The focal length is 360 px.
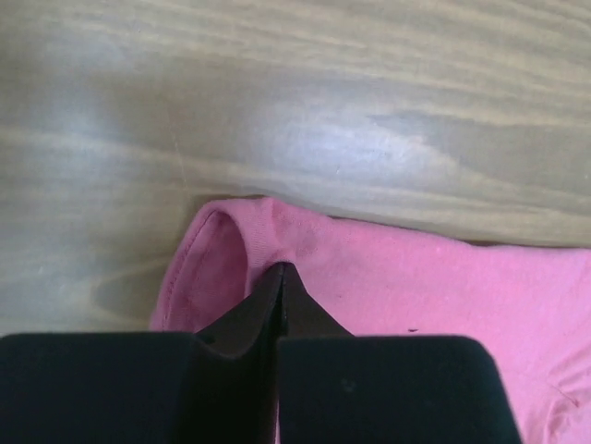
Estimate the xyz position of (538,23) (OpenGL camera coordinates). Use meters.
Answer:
(0.112, 0.094, -0.166)

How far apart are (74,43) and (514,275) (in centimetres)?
22.3

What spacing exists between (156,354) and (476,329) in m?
0.20

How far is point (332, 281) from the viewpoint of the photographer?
0.16 m

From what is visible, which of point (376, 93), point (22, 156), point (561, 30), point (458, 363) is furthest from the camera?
point (561, 30)

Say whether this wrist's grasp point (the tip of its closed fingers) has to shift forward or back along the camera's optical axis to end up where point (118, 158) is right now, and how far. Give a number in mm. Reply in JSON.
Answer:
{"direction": "back", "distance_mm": 26}

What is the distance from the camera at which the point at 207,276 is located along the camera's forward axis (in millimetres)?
142

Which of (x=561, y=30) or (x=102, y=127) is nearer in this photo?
(x=102, y=127)

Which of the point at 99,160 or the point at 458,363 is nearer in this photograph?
the point at 458,363

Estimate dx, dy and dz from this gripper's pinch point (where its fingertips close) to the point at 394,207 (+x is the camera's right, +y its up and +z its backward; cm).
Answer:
(5.1, 2.7, -1.6)

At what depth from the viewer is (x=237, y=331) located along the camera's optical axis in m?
0.08

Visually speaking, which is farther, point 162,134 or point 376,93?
point 376,93

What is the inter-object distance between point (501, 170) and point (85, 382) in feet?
0.65

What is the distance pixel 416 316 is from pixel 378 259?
4.3 cm

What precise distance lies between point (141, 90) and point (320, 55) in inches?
2.60

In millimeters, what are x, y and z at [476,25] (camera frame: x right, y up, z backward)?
(78, 88, -156)

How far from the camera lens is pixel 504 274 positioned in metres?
0.19

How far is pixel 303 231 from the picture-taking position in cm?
14.9

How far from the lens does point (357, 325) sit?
0.568ft

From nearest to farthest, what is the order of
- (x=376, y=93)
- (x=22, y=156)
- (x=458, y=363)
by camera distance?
(x=458, y=363), (x=22, y=156), (x=376, y=93)

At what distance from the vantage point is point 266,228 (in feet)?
0.46

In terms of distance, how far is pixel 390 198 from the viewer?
6.41 inches

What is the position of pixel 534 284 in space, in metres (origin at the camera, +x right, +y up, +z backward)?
(0.134, -0.033, -0.203)

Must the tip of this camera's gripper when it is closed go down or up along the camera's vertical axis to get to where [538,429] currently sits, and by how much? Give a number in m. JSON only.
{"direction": "down", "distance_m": 0.116}

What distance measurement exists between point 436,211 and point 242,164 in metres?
0.10

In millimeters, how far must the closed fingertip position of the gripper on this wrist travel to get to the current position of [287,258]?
7

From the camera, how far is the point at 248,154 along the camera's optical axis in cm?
13.7
